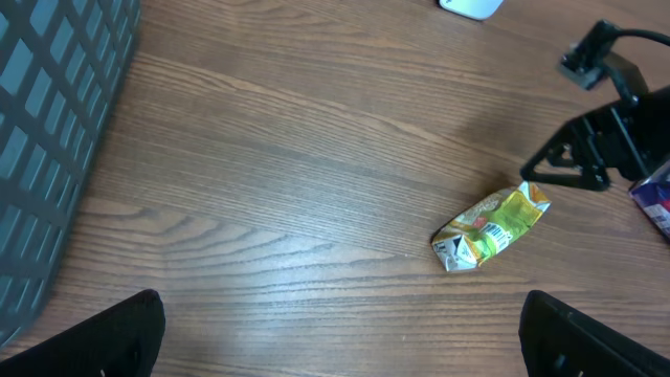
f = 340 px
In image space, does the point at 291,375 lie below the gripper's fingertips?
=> yes
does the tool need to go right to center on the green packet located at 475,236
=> yes
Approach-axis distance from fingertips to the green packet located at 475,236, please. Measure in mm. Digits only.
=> 217
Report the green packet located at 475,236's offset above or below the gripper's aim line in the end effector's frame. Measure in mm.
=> down by 122
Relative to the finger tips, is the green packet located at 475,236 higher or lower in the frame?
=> higher
